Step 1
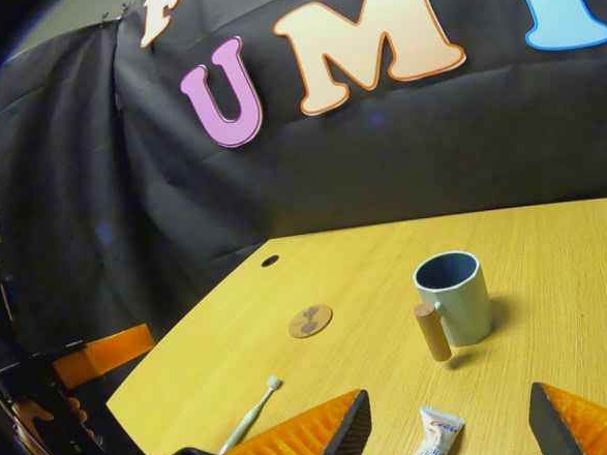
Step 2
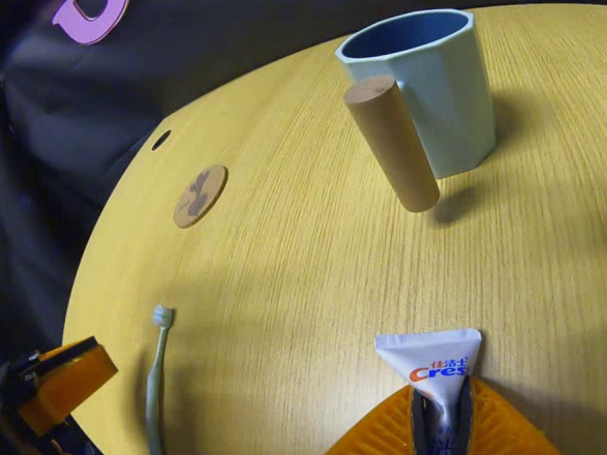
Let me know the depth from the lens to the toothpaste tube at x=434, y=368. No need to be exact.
around 116 millimeters
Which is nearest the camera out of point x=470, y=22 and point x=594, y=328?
point x=594, y=328
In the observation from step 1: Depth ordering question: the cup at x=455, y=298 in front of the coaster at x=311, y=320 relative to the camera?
yes
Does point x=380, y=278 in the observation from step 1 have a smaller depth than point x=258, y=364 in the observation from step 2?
no
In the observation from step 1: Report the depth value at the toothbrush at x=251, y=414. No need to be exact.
around 388 millimeters
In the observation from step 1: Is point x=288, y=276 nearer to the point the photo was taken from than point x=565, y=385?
no
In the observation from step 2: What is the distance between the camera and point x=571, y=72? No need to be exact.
around 188 millimeters
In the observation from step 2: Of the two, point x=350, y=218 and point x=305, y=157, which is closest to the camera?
point x=350, y=218
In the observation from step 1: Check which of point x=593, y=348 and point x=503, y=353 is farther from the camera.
point x=503, y=353
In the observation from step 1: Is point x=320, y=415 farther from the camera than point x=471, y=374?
no
